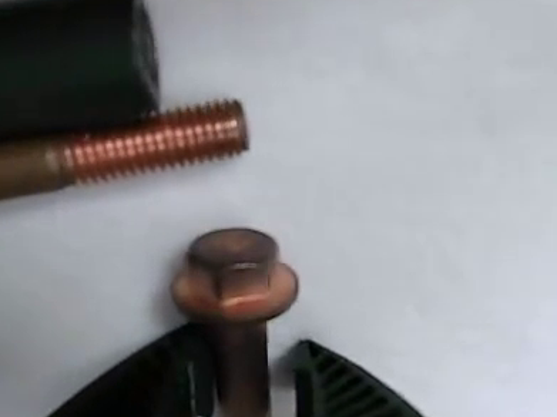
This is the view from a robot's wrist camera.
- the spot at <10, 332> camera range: 11.1 cm
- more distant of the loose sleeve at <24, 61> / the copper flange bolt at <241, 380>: The copper flange bolt
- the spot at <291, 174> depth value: 10.5 cm
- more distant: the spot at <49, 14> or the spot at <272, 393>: The spot at <272, 393>
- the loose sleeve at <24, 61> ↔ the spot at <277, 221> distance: 4.6 cm
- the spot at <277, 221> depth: 10.8 cm
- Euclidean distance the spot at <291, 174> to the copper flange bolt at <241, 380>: 4.0 cm
